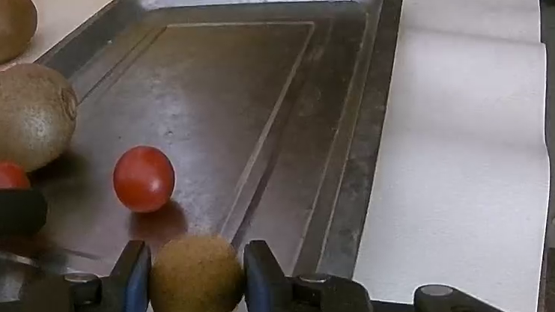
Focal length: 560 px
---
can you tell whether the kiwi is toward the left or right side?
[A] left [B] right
[A]
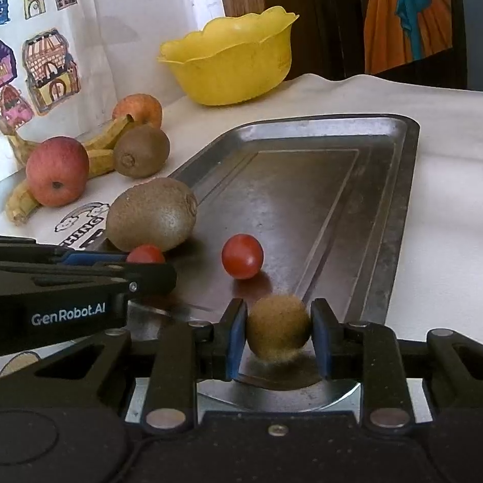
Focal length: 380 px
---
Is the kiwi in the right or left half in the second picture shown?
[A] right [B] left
[B]
